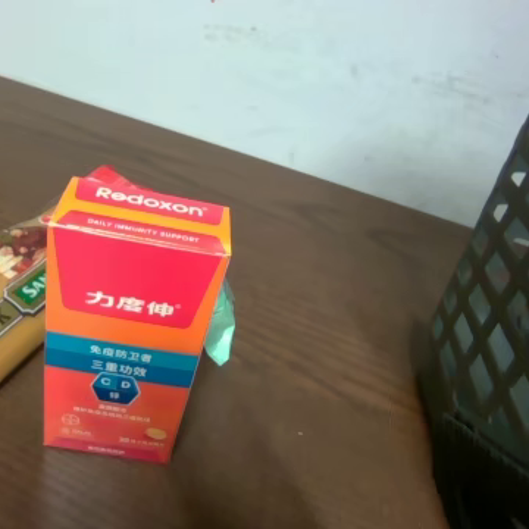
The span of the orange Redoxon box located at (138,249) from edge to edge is 7 centimetres.
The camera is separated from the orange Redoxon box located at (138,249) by 18 centimetres.
